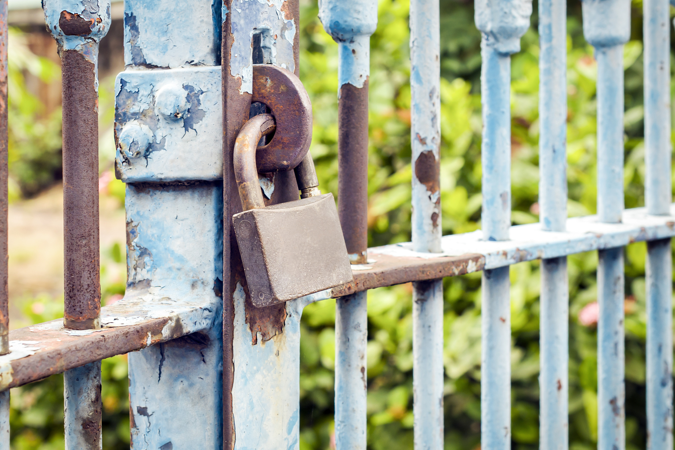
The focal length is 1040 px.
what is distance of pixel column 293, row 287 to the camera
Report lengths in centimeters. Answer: 45.4 centimetres.
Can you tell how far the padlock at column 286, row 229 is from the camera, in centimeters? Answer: 45.6 centimetres.
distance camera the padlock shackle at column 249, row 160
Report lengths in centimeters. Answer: 46.1 centimetres.
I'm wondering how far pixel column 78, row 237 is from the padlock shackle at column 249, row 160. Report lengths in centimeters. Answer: 8.2 centimetres.
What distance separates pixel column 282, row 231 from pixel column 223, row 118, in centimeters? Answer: 6.2 centimetres.
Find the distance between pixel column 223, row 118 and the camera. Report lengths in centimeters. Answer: 47.5 centimetres.
